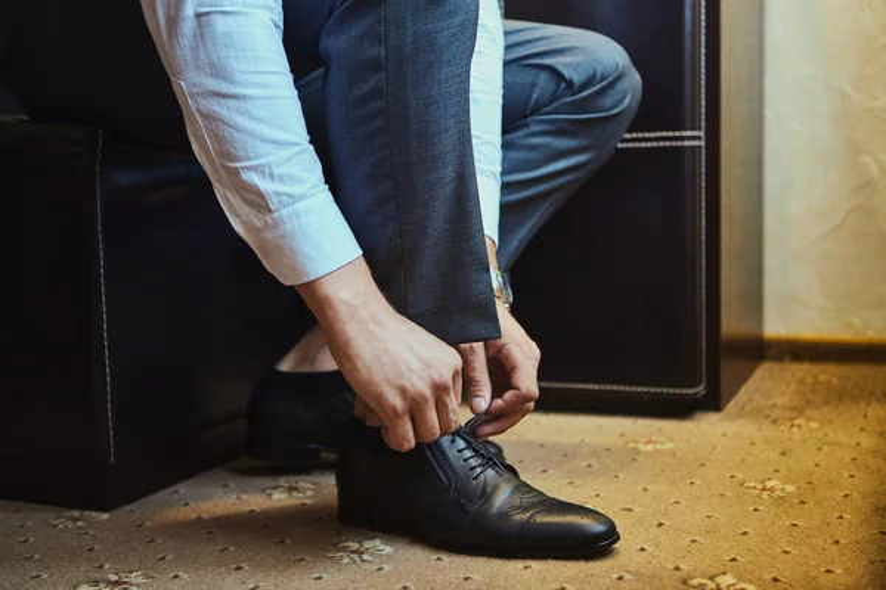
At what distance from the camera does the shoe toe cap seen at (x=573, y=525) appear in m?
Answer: Somewhere near 1.62 meters.
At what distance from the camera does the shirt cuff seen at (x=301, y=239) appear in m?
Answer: Somewhere near 1.48 meters.
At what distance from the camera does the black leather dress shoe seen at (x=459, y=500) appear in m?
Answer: Somewhere near 1.65 meters.
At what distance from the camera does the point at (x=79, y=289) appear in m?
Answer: Somewhere near 1.84 meters.
